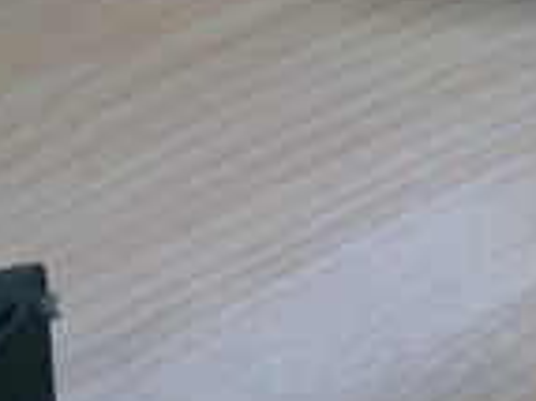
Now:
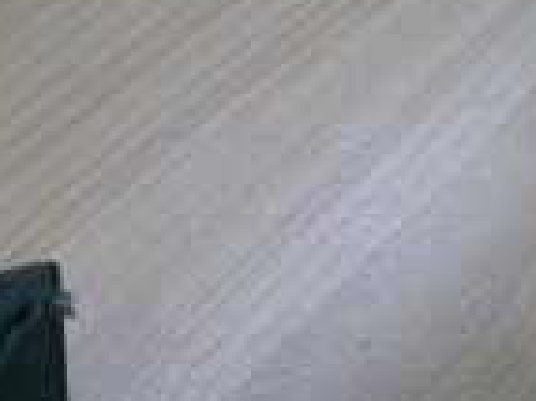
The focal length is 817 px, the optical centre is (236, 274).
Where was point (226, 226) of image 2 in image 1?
[476, 283]
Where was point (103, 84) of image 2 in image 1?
[368, 124]
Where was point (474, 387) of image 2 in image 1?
out of view
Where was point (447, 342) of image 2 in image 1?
out of view
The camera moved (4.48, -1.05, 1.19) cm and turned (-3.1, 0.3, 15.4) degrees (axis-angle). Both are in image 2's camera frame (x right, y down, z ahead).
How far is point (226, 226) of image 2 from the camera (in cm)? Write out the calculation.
Match in image 1: (476, 283)
Lens distortion: small
Without the rotation = (476, 283) rotated by (3.1, -0.3, -15.4) degrees = (460, 176)
Parallax in x = 460 - 226 = 234 px
Pixels from centre = 460 - 236 = 224 px
Depth = (focal length · move right - pixels from centre · move ahead) / parallax = (817 · 4.48 - 224 · 1.19) / 234 = (3660.16 - 266.56) / 234 = 3393.6 / 234 = 14.5 cm
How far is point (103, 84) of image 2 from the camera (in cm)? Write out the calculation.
Match in image 1: (368, 124)
Lens distortion: small
Without the rotation = (368, 124) rotated by (3.1, -0.3, -15.4) degrees = (314, 49)
Parallax in x = 314 - 103 = 211 px
Pixels from centre = 314 - 236 = 78 px
Depth = (focal length · move right - pixels from centre · move ahead) / parallax = (817 · 4.48 - 78 · 1.19) / 211 = (3660.16 - 92.82) / 211 = 3567.34 / 211 = 16.9 cm
